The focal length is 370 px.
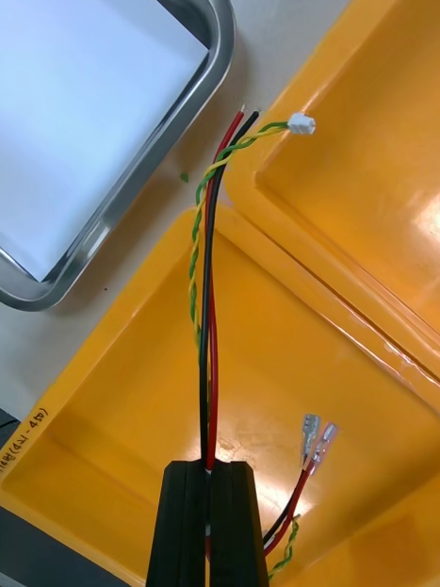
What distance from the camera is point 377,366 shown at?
308 mm

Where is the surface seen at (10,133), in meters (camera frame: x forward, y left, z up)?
(0.263, 0.152, 0.116)

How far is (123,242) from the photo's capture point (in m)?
0.29

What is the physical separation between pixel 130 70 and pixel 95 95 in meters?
0.03

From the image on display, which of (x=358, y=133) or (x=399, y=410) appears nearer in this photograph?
(x=358, y=133)

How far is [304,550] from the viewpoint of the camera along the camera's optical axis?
384mm

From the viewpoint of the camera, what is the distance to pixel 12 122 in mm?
260

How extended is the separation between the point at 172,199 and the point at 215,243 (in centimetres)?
4.5

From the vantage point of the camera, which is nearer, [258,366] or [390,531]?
[258,366]

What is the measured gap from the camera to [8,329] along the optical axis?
32.2 cm

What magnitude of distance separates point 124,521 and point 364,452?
23.2cm

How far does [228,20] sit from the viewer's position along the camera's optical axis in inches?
8.21

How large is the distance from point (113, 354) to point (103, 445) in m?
0.10

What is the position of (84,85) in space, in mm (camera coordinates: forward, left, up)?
(249, 93, 143)

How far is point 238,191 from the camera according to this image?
0.675 feet

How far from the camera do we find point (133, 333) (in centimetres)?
31.2

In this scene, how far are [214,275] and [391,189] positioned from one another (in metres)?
0.14

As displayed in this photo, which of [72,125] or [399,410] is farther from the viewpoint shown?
[399,410]

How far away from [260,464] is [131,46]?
0.35 meters

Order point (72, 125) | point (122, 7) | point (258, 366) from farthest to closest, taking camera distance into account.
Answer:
point (258, 366) → point (72, 125) → point (122, 7)

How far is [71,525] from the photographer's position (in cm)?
31.5

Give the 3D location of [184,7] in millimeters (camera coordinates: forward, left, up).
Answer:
(225, 22, 177)

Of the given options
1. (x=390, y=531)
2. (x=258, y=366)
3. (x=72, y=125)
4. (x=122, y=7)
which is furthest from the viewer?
(x=390, y=531)
